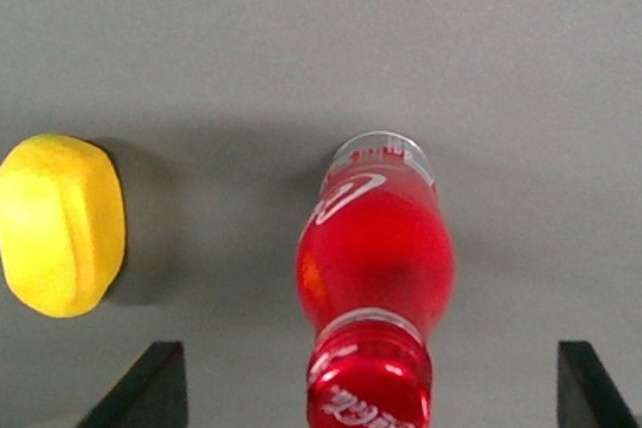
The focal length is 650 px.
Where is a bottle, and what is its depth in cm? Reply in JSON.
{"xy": [375, 271], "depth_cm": 16.7}
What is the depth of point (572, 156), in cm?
30.8
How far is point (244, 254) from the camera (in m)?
0.310
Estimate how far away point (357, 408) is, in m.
0.128
